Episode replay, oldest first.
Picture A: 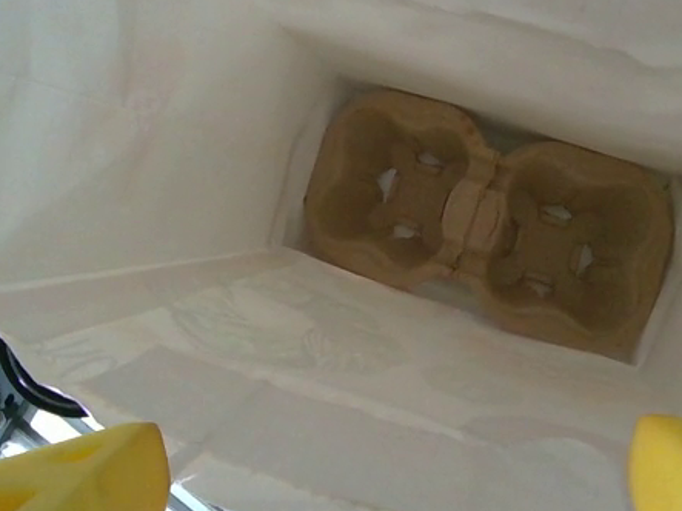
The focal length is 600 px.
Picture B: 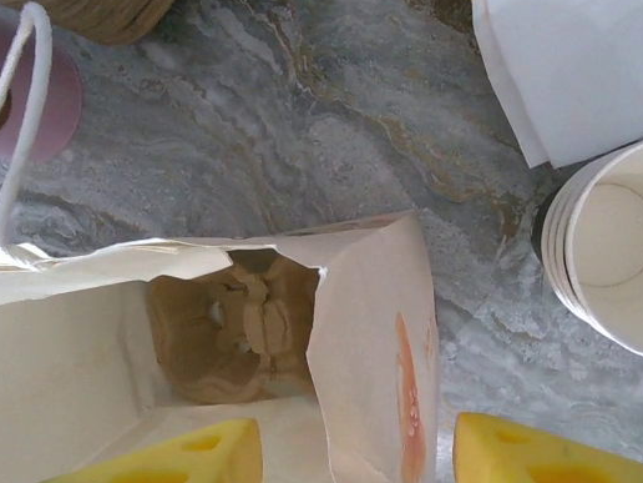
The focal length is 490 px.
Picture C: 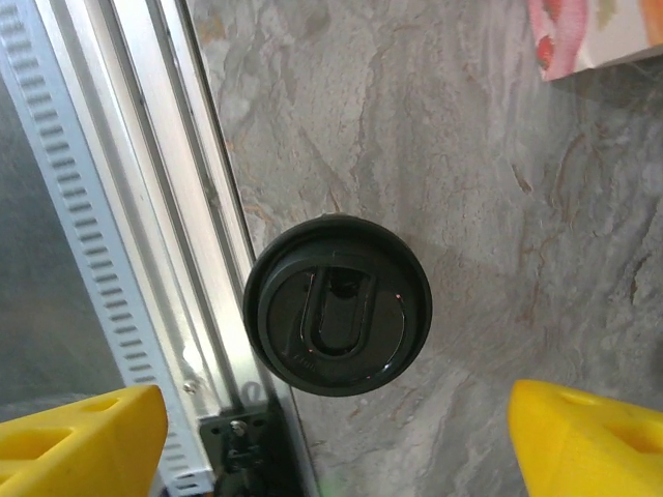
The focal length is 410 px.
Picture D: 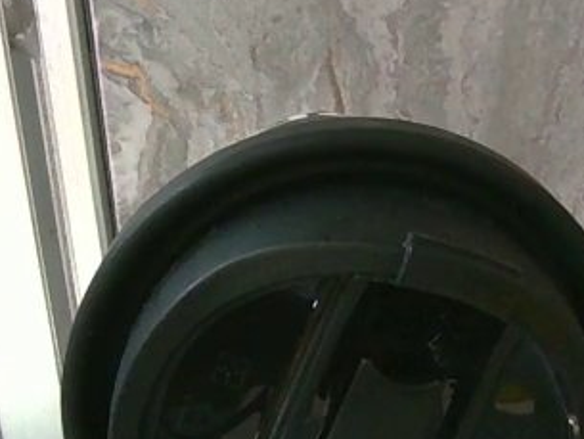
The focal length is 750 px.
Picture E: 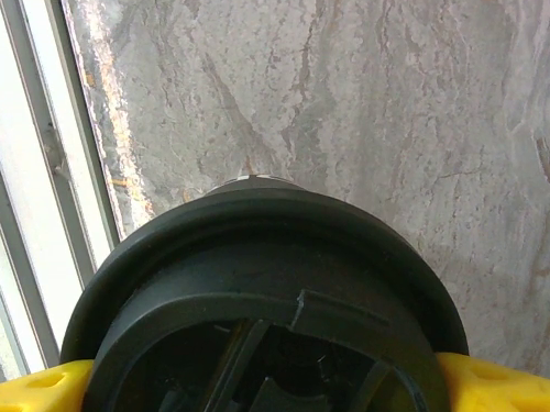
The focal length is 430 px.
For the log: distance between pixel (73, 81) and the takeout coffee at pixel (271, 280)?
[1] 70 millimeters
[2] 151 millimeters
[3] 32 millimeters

[2] 151 millimeters

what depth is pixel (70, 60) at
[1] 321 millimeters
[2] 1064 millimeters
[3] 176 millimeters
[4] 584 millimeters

[3] 176 millimeters

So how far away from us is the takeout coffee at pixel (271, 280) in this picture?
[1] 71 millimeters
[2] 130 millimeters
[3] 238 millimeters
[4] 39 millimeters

[1] 71 millimeters

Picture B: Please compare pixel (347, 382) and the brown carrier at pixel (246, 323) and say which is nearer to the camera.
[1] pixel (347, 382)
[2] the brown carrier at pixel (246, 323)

[1] pixel (347, 382)

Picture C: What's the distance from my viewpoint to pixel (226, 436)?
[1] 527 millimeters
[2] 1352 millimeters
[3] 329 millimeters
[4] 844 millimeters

[3] 329 millimeters

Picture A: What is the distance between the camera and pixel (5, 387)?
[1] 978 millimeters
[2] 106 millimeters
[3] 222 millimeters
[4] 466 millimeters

[4] 466 millimeters

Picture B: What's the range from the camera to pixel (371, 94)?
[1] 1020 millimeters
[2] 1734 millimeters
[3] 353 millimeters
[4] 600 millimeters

[3] 353 millimeters

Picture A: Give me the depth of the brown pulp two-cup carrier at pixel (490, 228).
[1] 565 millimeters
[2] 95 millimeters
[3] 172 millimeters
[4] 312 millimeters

[4] 312 millimeters

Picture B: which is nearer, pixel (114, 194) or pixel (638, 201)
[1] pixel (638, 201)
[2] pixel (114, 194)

[1] pixel (638, 201)

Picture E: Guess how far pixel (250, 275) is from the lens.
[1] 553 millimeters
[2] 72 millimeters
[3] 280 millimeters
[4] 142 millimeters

[2] 72 millimeters

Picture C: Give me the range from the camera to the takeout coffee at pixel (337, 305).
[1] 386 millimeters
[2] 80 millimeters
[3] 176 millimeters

[3] 176 millimeters

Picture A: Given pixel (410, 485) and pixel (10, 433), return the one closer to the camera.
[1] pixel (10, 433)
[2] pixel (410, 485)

[2] pixel (410, 485)

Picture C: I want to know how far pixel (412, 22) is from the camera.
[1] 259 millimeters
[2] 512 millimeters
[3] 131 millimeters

[1] 259 millimeters

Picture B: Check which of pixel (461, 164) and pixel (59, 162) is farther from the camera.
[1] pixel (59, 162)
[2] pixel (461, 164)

[1] pixel (59, 162)

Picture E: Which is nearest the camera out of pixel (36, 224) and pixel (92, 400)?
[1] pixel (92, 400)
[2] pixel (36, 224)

[1] pixel (92, 400)

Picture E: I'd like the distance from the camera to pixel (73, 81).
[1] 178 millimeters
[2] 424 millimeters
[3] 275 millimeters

[1] 178 millimeters

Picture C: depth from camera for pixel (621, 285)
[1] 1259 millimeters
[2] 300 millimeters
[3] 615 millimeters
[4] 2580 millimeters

[2] 300 millimeters

